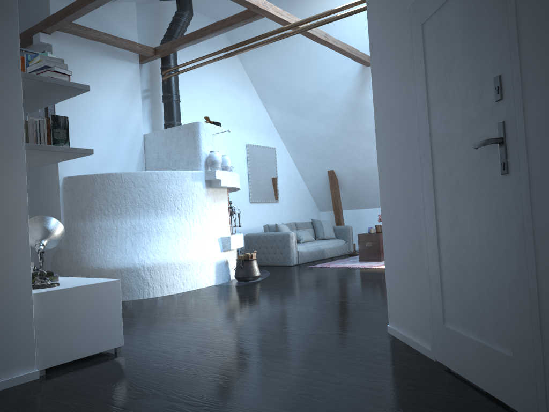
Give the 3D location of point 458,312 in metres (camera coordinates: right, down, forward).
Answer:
(0.93, 0.54, 2.40)

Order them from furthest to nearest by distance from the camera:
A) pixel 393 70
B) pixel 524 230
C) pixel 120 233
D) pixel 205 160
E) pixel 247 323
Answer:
pixel 205 160 → pixel 120 233 → pixel 247 323 → pixel 393 70 → pixel 524 230

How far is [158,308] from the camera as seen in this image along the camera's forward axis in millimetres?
5022

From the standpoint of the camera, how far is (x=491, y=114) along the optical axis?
2.01 meters

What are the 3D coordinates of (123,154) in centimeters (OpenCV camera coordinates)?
(-225, -76, 709)

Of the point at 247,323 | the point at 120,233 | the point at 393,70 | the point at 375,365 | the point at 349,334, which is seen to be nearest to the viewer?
the point at 375,365

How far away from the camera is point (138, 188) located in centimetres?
617

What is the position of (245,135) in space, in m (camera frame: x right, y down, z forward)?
(-0.59, -1.42, 9.67)

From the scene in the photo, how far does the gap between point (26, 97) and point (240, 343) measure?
230 cm

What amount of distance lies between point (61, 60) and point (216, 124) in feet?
13.0

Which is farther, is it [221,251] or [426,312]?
[221,251]

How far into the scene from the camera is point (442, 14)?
2.38 metres

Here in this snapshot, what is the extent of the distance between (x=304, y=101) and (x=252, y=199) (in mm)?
2268

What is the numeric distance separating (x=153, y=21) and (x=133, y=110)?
177 centimetres

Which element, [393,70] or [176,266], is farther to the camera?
[176,266]

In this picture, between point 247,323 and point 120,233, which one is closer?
point 247,323

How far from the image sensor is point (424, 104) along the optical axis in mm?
2624

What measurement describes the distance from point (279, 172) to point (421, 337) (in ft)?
25.7

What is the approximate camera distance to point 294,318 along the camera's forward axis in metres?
4.06

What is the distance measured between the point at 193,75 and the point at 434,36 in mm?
6730

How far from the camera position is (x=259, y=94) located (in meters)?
10.1

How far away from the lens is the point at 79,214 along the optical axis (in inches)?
244

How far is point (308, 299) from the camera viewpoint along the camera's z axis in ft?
16.4
